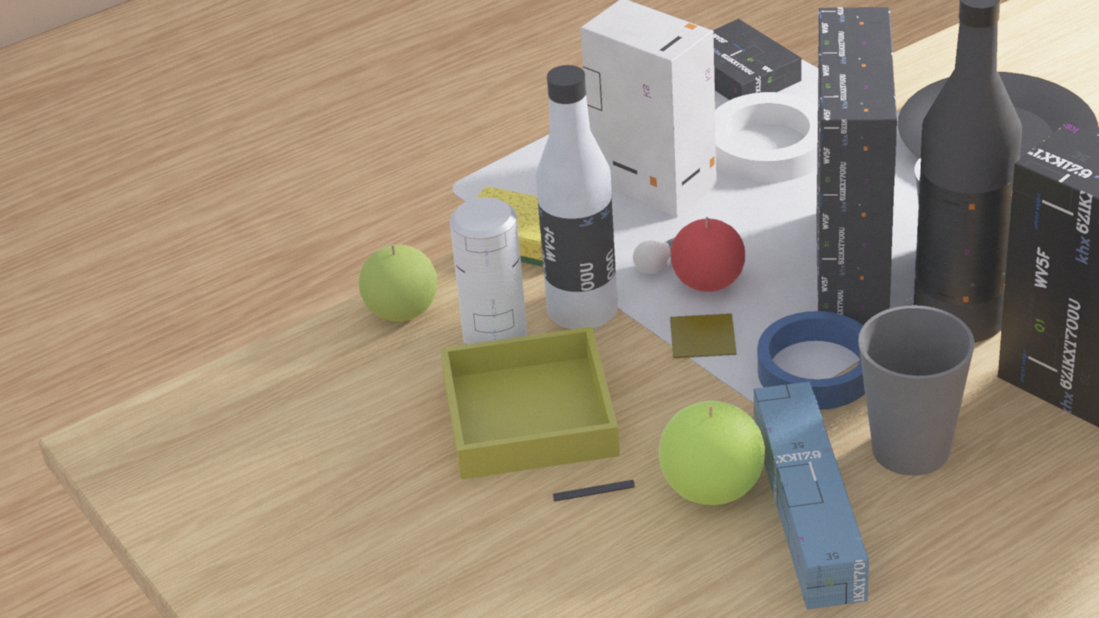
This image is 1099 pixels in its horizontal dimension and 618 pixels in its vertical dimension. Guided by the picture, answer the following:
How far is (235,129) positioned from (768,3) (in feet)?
3.214

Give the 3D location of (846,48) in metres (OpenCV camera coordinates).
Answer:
(0.236, -0.208, 1.773)

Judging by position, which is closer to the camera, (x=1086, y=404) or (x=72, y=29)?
(x=1086, y=404)

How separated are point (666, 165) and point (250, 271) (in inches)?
64.48

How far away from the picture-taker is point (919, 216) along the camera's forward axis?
176.5 cm

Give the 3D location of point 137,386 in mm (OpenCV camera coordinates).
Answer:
(-604, 113, 3270)

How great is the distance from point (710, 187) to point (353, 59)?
2037 millimetres

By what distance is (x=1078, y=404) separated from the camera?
172.0cm

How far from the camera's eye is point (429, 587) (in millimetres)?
1630

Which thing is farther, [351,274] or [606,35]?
[351,274]

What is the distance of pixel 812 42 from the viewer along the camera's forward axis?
152.82 inches

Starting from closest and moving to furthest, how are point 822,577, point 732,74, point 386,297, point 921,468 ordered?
point 822,577
point 921,468
point 386,297
point 732,74

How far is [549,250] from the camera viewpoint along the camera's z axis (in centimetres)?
181.1

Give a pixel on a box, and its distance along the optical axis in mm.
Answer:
(751, 62), 2101 mm

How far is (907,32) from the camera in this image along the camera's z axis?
3887 mm

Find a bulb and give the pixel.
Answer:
(651, 256)

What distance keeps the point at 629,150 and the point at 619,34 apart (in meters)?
0.112

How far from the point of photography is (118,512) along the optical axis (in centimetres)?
171.4

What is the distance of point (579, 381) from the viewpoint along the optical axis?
1.795 meters
